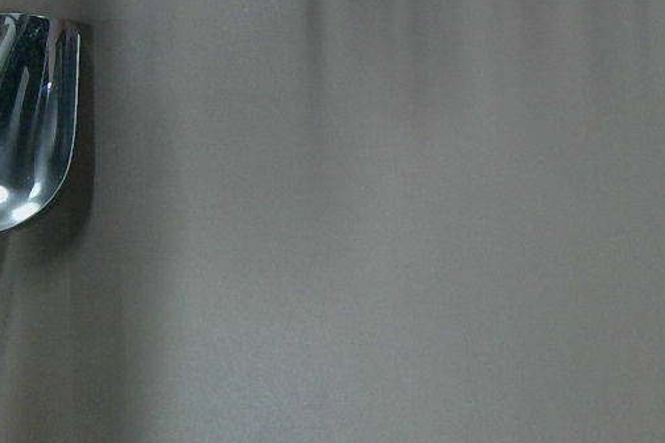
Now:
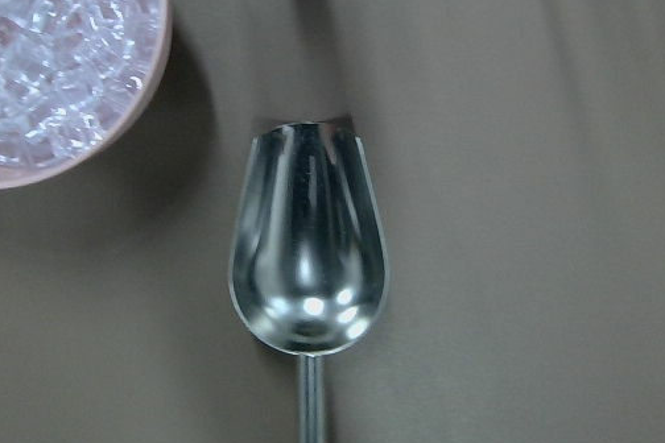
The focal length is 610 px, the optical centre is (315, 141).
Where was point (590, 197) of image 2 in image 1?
[308, 138]
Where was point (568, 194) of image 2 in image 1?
[287, 132]
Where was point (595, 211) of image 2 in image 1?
[310, 153]
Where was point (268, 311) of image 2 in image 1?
out of view
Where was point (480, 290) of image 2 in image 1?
[183, 212]
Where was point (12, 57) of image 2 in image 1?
out of view
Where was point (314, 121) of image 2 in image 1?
[47, 15]
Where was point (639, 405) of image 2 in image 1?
[316, 349]
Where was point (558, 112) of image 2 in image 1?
[293, 52]
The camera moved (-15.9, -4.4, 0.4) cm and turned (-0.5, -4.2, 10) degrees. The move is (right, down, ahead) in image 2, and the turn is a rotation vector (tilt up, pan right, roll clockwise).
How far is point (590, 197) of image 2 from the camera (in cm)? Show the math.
In image 1: (308, 138)
Lens distortion: small
Corrected for the turn = (308, 138) rotated by (0.5, 4.2, -10) degrees = (352, 130)
Parallax in x = 352 - 590 = -238 px
Pixels from centre = 352 - 315 = 37 px
Depth = (focal length * move right - pixels from centre * move ahead) / parallax = (610 * (-15.9) - 37 * 0.4) / (-238) = (-9699 - 14.8) / (-238) = -9713.8 / (-238) = 40.8 cm
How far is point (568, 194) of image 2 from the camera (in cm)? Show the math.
In image 1: (287, 132)
Lens distortion: small
Corrected for the turn = (287, 132) rotated by (0.5, 4.2, -10) degrees = (330, 128)
Parallax in x = 330 - 568 = -238 px
Pixels from centre = 330 - 315 = 15 px
Depth = (focal length * move right - pixels from centre * move ahead) / parallax = (610 * (-15.9) - 15 * 0.4) / (-238) = (-9699 - 6) / (-238) = -9705 / (-238) = 40.8 cm
